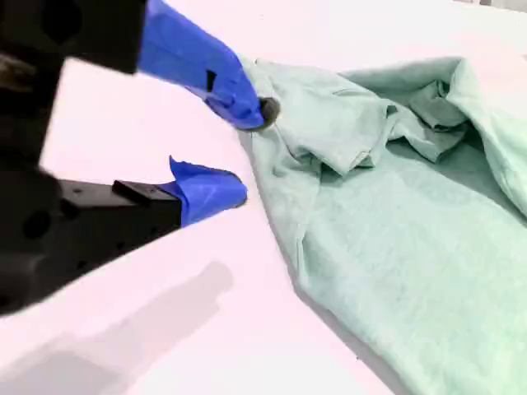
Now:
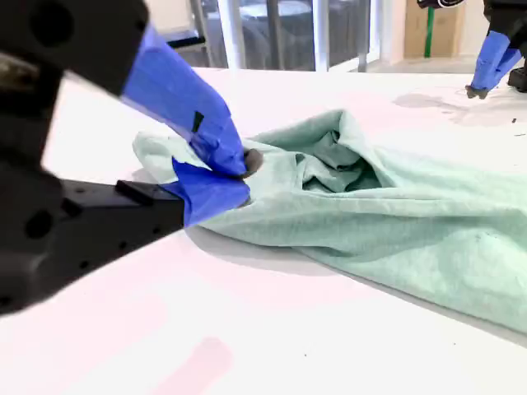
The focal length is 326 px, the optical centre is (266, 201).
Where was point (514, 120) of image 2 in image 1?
out of view
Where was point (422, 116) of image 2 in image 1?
out of view
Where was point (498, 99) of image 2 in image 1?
out of view
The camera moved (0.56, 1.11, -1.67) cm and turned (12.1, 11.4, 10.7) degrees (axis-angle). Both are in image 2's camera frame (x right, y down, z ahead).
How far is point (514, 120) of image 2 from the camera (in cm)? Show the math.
In image 1: out of view, so can't triangulate
Depth ≈ 23.9 cm
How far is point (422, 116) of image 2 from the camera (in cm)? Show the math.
In image 1: out of view, so can't triangulate
Depth ≈ 27.3 cm
